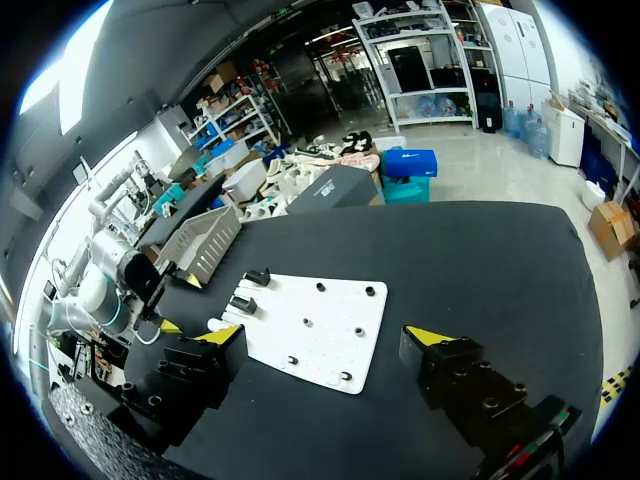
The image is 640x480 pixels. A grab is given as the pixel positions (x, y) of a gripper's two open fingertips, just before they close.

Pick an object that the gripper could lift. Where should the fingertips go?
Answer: [[328, 363], [365, 388]]

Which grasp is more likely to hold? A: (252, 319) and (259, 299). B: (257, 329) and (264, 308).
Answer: A

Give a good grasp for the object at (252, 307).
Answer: [[239, 319], [254, 295]]

